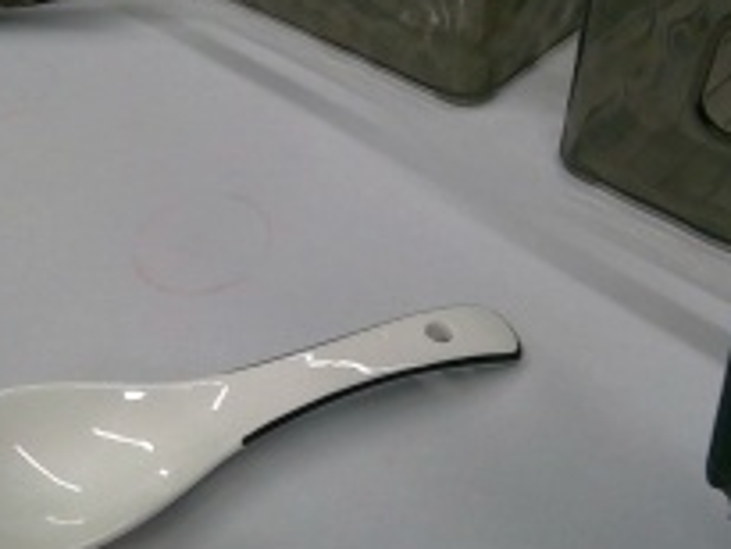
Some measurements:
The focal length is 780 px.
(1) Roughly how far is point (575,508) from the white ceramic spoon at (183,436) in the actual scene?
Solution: Around 8.0 cm
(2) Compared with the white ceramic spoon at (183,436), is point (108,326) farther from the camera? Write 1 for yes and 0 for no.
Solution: 1
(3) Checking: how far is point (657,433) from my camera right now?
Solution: Around 17.0 cm
